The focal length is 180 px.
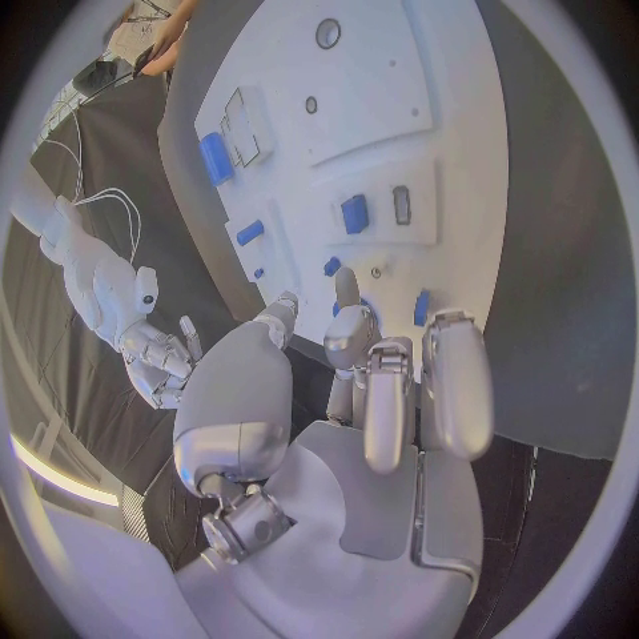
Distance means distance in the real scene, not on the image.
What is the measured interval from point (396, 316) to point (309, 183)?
14.8 cm

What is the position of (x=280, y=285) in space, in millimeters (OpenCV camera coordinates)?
(-71, -48, 295)

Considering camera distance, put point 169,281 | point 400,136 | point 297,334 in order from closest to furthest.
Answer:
1. point 400,136
2. point 297,334
3. point 169,281

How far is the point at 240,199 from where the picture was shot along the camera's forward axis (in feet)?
0.81

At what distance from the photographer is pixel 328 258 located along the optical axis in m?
0.21

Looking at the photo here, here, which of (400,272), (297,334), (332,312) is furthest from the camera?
(297,334)

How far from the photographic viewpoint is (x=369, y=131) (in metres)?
0.10

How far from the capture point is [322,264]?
220 mm

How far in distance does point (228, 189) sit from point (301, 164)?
17.6 centimetres

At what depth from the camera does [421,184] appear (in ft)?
0.34

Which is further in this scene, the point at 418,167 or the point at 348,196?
the point at 348,196

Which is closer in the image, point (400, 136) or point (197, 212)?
point (400, 136)

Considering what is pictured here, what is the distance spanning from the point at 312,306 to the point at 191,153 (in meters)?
0.39

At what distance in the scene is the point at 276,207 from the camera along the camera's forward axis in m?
0.21

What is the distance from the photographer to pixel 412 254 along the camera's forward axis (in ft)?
0.48

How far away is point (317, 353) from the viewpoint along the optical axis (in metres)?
0.37

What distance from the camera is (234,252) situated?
0.38 meters

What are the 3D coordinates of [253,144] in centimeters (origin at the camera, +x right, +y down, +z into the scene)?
(-7.3, -15.0, 14.9)

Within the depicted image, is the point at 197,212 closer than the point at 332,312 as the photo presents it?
No

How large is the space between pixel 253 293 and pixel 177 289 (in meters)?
0.84

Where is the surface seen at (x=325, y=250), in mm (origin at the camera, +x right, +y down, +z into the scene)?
(3, -66, 206)

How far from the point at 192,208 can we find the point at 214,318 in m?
0.82
